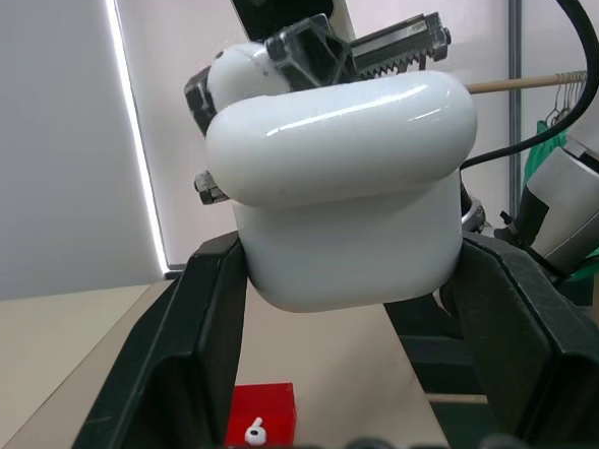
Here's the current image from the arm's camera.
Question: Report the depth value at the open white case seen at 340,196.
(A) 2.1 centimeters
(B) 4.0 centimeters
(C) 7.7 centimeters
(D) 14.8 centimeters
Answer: (C) 7.7 centimeters

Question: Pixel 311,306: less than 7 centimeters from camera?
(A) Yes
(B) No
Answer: (B) No

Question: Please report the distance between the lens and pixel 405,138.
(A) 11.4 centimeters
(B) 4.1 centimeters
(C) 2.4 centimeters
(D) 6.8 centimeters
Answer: (D) 6.8 centimeters

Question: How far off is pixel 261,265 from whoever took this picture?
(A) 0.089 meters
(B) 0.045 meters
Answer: (A) 0.089 meters

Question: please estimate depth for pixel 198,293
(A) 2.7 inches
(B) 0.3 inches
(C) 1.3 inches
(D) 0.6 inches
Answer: (A) 2.7 inches

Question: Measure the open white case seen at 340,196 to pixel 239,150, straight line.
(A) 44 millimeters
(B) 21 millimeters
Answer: (B) 21 millimeters

